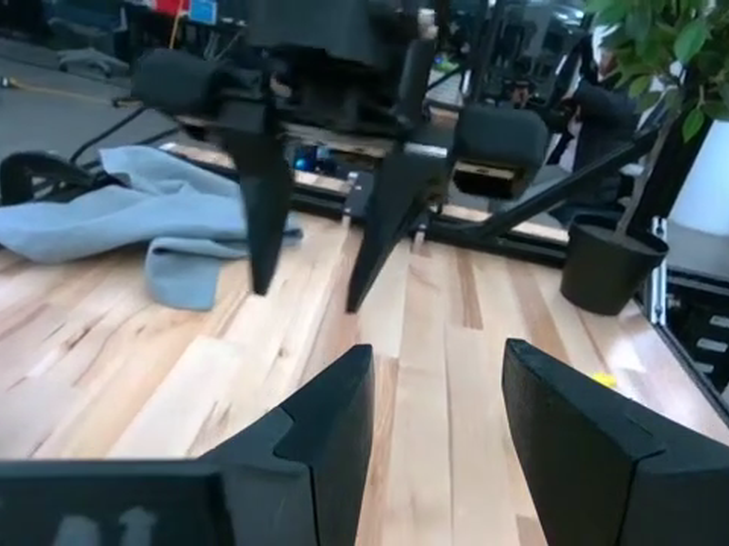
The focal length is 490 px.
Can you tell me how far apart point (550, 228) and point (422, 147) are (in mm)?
662

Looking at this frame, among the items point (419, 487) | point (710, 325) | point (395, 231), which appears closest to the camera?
point (395, 231)

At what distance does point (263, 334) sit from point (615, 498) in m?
0.410

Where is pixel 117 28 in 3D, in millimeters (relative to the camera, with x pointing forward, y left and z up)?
(4833, 2360, 2353)

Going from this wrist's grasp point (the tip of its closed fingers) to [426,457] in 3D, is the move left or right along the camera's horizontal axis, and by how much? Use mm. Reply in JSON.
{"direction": "right", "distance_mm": 29}

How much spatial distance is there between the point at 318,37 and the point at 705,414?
1.653ft

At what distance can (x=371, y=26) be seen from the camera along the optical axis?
0.177 metres

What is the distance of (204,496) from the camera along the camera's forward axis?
36mm

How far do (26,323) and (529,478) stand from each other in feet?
1.428

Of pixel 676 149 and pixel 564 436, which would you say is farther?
pixel 676 149

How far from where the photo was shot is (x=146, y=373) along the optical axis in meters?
0.379

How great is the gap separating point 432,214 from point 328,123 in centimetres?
53.0

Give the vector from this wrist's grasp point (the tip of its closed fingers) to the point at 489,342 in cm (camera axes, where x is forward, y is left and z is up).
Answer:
(39.8, -11.5, -5.2)

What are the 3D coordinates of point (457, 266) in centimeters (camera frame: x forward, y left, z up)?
(65.9, -12.7, 0.9)

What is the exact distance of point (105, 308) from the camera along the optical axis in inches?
17.33

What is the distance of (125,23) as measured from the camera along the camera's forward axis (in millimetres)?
4807

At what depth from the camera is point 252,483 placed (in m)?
0.041

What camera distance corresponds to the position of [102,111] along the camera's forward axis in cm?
406.3

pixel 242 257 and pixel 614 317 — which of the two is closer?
pixel 242 257

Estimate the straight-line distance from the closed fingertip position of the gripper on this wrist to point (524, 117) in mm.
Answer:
146

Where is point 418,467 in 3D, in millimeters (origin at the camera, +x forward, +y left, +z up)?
(344, -38, -138)

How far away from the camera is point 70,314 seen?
426 mm

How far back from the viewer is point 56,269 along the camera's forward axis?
0.481 meters

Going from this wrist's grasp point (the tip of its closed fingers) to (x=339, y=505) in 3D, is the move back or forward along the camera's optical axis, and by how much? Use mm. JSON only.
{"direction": "back", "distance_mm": 38}

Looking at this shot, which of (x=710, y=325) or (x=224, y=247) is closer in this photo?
(x=224, y=247)

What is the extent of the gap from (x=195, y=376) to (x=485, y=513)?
23.4cm

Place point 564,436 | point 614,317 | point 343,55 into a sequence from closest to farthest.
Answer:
point 564,436 → point 343,55 → point 614,317
